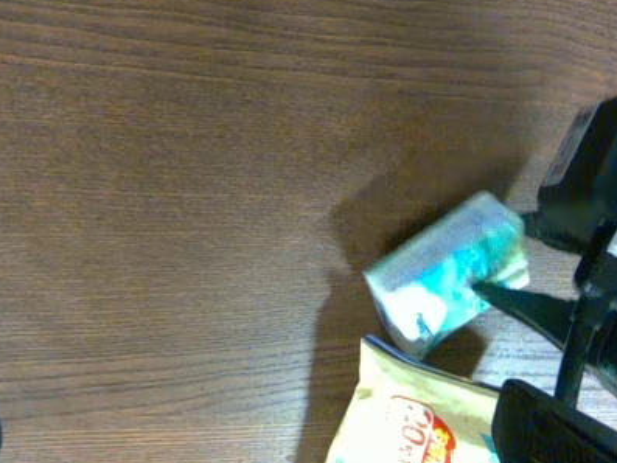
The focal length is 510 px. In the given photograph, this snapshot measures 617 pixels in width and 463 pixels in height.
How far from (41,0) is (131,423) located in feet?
0.668

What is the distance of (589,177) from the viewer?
0.157 metres

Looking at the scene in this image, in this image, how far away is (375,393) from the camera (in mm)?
250

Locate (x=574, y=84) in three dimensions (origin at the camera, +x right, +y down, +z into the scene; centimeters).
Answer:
(13.7, -7.7, 27.9)

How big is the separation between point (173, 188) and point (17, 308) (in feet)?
0.303

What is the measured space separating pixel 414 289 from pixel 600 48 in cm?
16.2

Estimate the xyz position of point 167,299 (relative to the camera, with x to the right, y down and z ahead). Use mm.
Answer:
(-70, 33, 242)

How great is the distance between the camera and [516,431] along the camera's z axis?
0.304 feet

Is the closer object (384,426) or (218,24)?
(218,24)

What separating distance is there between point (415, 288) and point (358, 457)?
0.307 feet

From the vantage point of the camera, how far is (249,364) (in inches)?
10.33

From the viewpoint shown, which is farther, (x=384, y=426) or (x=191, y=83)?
(x=384, y=426)

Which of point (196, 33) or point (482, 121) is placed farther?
point (482, 121)

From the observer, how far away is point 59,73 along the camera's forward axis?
0.206m

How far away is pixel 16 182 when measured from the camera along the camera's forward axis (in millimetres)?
210

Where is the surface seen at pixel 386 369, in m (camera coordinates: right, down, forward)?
(0.036, 0.066, 0.247)

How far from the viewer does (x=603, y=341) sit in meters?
0.191

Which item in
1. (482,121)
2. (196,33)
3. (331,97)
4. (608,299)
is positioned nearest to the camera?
(608,299)

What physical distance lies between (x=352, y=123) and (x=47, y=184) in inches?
5.70

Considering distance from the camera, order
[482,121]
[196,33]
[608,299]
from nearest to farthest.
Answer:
[608,299] → [196,33] → [482,121]

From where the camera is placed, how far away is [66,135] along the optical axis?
212 mm

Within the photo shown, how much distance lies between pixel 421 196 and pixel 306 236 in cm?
6.4

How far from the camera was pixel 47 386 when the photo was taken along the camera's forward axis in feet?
0.768
